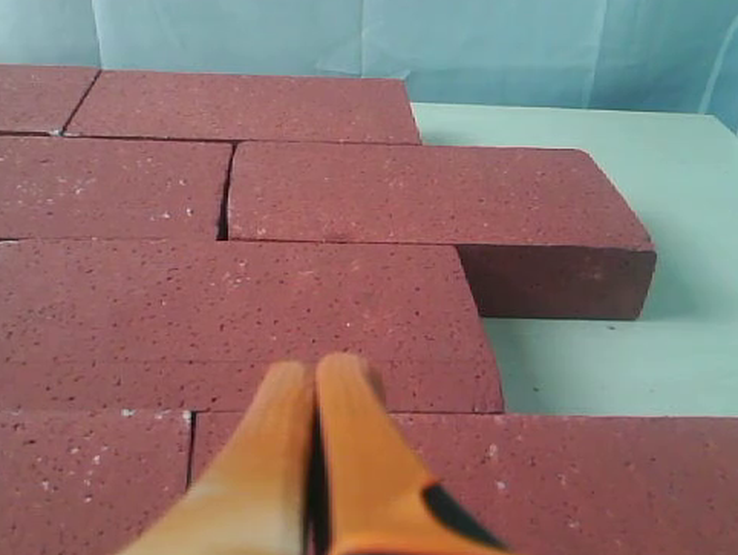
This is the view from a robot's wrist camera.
Find out if pixel x=32, y=6 is farther than 120 centimeters from the camera
a) No
b) Yes
a
Now find how far pixel x=32, y=6 is from pixel x=95, y=131.
a) 14.2 centimeters
b) 28.8 centimeters
b
Seen from the camera, which is farther off, pixel x=95, y=131 or pixel x=212, y=281?
a) pixel x=95, y=131
b) pixel x=212, y=281
a
Okay, pixel x=114, y=514 versus pixel x=233, y=249: which one's closer to the camera?
a) pixel x=114, y=514
b) pixel x=233, y=249
a
